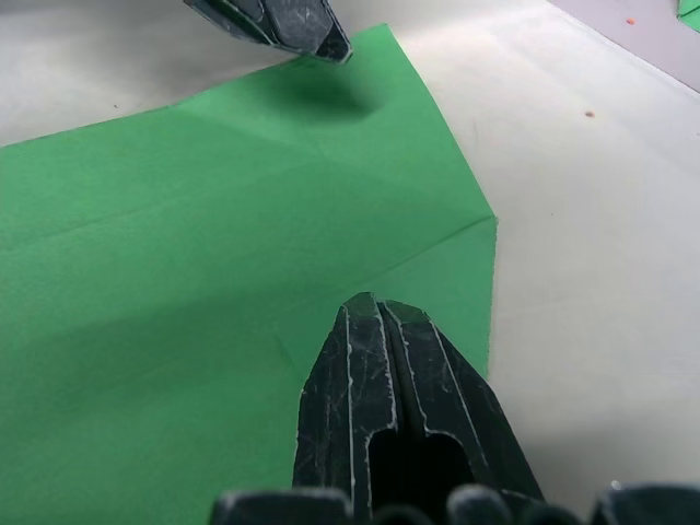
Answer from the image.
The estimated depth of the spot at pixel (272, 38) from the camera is 118 mm.
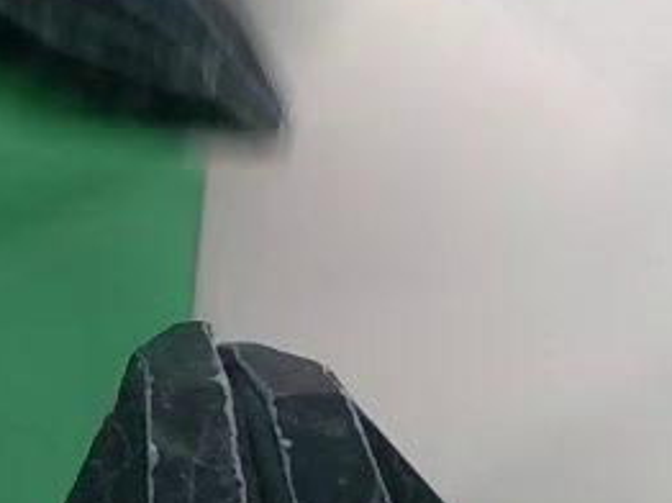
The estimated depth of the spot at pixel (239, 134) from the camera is 155 mm.
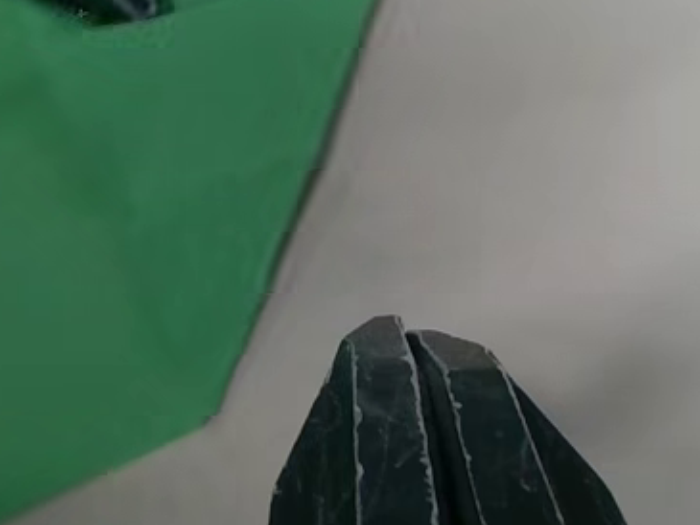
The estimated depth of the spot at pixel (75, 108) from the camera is 131 mm.
